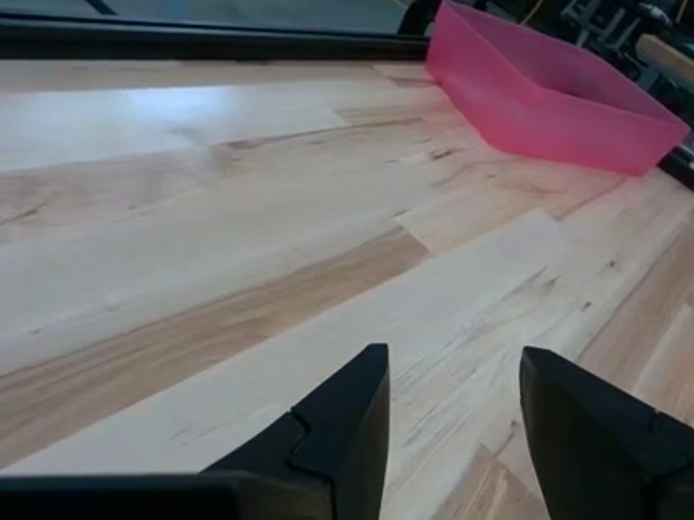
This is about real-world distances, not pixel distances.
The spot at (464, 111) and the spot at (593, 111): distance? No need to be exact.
approx. 12 centimetres
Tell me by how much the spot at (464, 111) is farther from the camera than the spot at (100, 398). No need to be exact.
approx. 32 centimetres
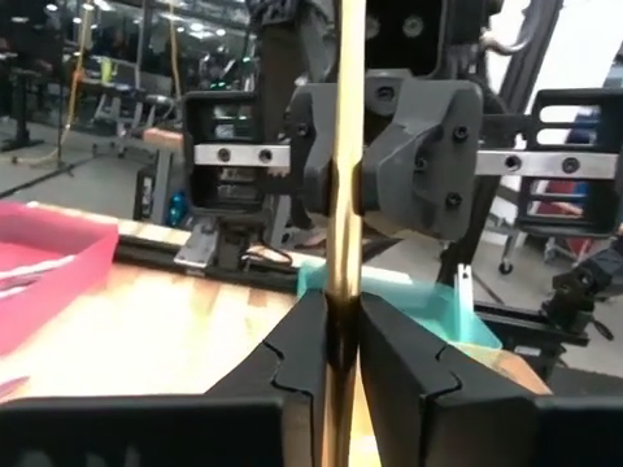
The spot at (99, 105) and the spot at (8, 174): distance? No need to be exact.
approx. 122 centimetres
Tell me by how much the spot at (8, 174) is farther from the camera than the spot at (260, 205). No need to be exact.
approx. 289 centimetres
